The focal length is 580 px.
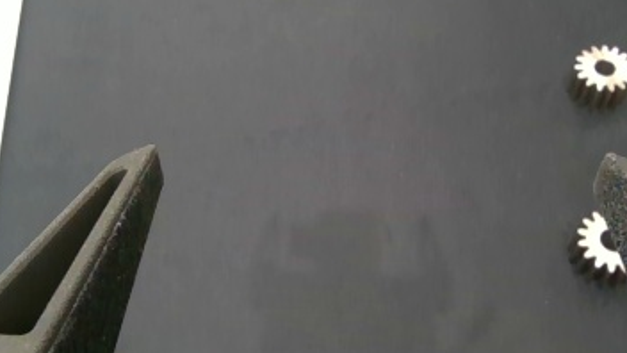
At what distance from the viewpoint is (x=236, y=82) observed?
476mm

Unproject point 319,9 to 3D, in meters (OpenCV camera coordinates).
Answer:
(0.006, -0.145, 0.504)

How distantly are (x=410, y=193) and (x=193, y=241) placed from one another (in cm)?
15.8

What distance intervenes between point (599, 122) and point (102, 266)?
0.41 m

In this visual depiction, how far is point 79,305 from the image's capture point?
0.08 meters

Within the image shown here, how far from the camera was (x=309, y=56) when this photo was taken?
1.577 ft

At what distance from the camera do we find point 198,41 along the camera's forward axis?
0.50 meters

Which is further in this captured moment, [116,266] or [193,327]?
[193,327]

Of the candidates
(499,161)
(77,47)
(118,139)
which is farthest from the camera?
(77,47)

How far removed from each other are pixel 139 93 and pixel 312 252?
0.20 m

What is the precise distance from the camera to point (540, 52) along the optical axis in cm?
45.5

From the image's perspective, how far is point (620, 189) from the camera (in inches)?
4.52

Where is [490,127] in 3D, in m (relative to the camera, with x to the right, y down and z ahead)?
(0.133, -0.036, 0.428)

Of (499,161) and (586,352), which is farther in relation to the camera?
(499,161)

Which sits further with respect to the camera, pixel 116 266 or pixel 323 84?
pixel 323 84

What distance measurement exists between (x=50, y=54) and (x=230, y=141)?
0.648 feet

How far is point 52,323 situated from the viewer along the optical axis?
0.08m

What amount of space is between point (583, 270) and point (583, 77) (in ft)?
0.46

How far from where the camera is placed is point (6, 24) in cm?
54.1

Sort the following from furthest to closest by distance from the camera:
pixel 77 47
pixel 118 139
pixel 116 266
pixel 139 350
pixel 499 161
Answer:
pixel 77 47 → pixel 118 139 → pixel 499 161 → pixel 139 350 → pixel 116 266

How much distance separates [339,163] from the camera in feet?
1.41

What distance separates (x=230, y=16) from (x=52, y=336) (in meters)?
0.47

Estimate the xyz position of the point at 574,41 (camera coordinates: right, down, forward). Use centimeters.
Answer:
(20.9, -10.8, 45.7)
